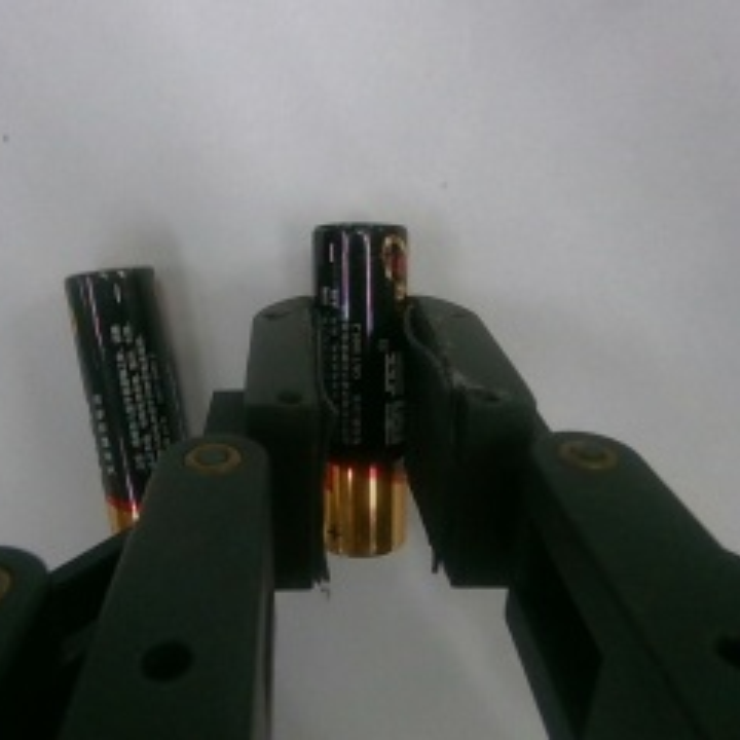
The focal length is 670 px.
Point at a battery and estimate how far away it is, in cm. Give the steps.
Position in the image: (121, 349)
Edges: (90, 403), (177, 386)
Size in the image = √((177 - 90)² + (403 - 386)²) = 89 px
Actual size ≈ 1.4 cm
Distance = focal length · actual size / size in the image = 670 · 1.4 / 89 = 10.5 cm
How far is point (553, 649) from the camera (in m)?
0.069
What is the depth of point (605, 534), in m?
0.061
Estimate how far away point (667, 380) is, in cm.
11.0
